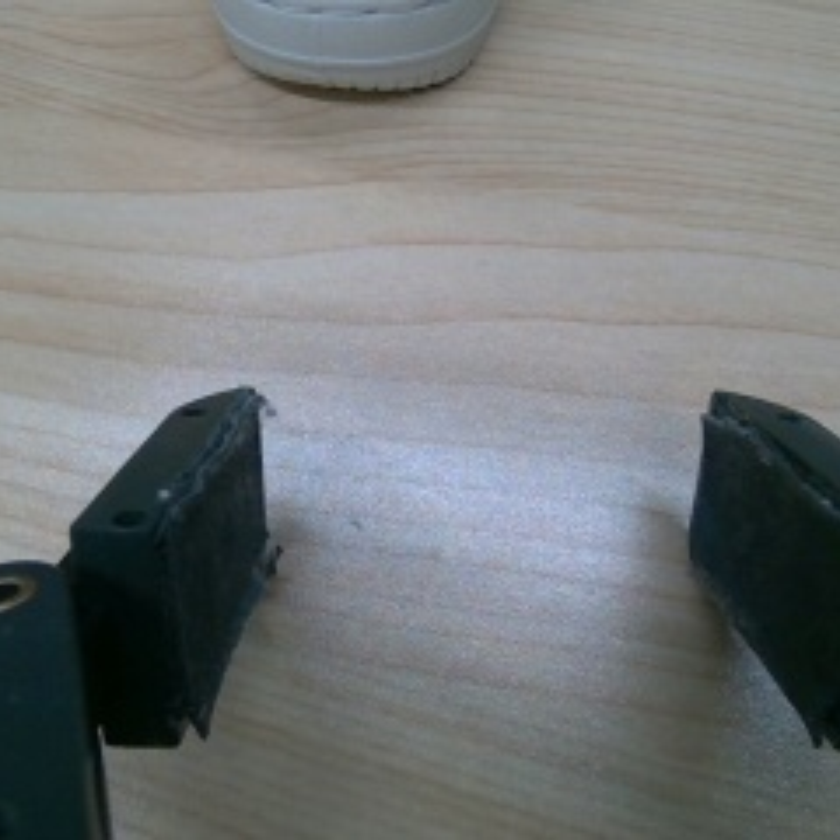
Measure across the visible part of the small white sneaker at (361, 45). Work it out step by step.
Physical span ≈ 4.9 cm
Edges: (232, 45), (481, 45)
Span in pixels = 481 - 232 = 249 px
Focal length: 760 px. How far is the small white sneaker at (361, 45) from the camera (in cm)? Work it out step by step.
Depth = focal length · physical span / span in pixels = 760 · 4.9 / 249 = 15.0 cm
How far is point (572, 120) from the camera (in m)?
0.15
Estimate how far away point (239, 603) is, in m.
0.07
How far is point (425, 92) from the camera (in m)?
0.15
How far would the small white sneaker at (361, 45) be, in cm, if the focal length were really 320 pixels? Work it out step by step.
Depth = focal length · physical span / span in pixels = 320 · 4.9 / 249 = 6.3 cm
